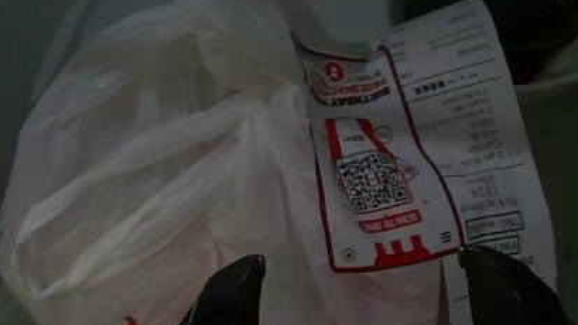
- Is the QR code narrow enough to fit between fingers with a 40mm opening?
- Yes.
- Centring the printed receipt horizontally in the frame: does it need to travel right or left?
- Left.
